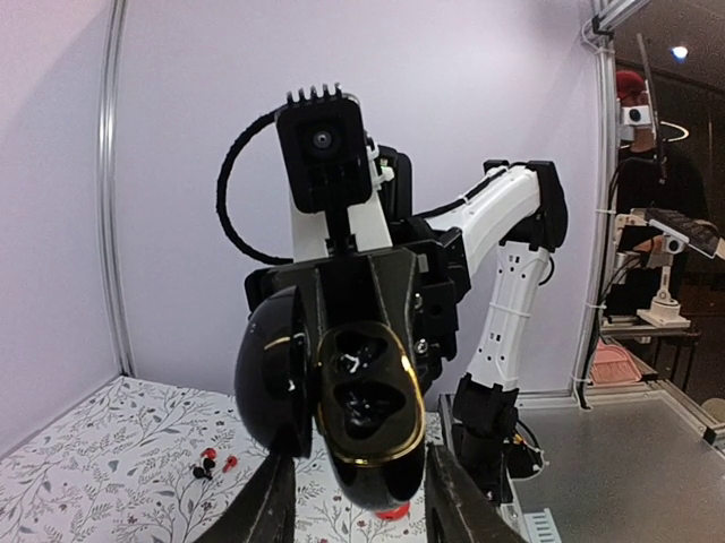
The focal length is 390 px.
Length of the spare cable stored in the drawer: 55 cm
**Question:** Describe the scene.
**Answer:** A white and black robot arm reaches toward the camera, holding up a glossy black object with a gold-coloured rim. Behind it are plain pale walls and a surface with a leafy pattern, with a few small red and black items on it. At the right, beyond a metal frame, a person in dark clothing stands near more equipment.

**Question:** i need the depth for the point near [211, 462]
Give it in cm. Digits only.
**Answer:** 50

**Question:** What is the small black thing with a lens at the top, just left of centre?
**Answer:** It's a camera mounted on the robot arm.

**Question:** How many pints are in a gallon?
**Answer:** There are 8 pints in a gallon.

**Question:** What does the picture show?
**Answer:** A white and black robot arm with a gripper and a glossy black, gold-rimmed object is seen close up in a pale-walled booth with a leaf-patterned surface.

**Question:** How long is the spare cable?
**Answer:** The spare cable is 55 cm long.

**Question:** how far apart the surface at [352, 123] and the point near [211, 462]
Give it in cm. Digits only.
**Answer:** 54

